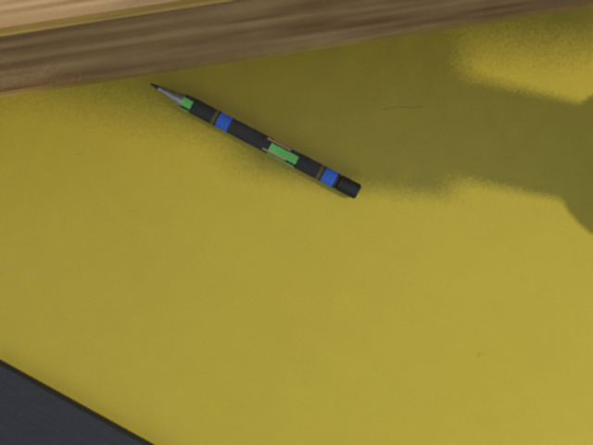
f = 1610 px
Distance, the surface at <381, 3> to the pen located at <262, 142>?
9.8 cm

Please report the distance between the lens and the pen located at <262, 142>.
86.5 cm

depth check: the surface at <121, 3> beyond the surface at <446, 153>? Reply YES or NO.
NO

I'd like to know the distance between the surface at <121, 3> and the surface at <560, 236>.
29.5 cm

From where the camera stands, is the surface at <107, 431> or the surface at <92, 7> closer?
the surface at <92, 7>

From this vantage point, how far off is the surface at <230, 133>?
86.8 cm

